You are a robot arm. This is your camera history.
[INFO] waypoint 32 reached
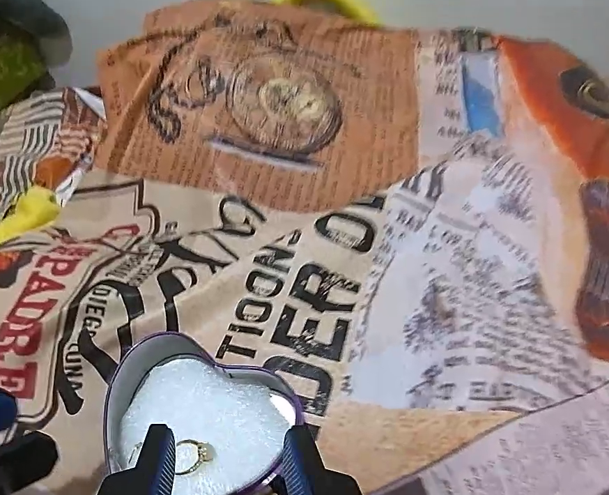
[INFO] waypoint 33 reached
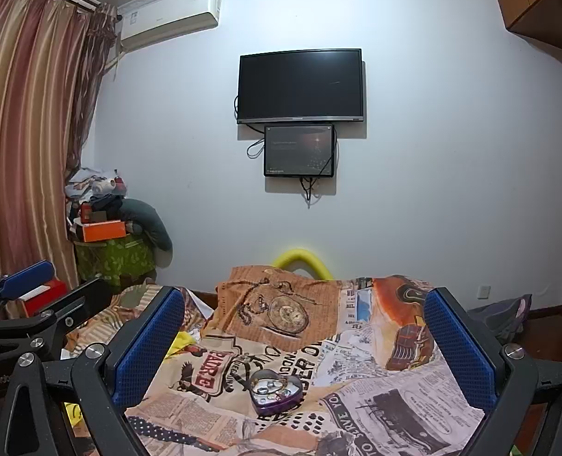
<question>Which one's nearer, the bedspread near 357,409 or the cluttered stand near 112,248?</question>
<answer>The bedspread</answer>
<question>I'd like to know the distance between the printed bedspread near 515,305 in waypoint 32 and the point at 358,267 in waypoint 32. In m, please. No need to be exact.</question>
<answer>0.11 metres</answer>
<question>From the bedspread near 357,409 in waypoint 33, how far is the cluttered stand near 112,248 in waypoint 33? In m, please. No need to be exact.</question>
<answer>1.60 metres</answer>
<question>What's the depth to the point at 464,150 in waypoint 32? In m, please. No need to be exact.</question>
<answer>0.37 metres</answer>
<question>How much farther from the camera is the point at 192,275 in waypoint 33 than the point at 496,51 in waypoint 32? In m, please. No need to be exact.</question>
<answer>1.38 metres</answer>
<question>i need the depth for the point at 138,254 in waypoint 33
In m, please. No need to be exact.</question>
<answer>1.73 metres</answer>
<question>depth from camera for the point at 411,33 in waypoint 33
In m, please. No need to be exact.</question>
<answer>1.30 metres</answer>
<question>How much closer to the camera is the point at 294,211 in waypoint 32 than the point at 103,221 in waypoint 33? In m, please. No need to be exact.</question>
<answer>1.09 metres</answer>
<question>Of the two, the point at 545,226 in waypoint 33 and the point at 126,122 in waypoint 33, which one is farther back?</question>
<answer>The point at 126,122 in waypoint 33</answer>
